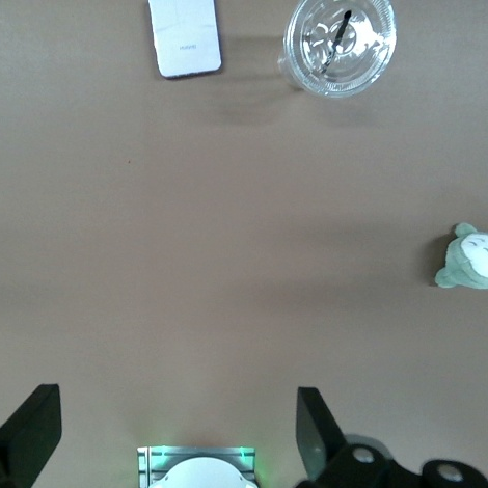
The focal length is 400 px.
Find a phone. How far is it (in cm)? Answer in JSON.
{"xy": [184, 37], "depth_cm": 47.2}
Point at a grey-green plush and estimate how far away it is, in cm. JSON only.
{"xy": [480, 261], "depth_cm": 50.6}
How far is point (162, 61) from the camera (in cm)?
47.9
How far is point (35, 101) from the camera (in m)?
0.497
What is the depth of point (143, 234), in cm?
55.4
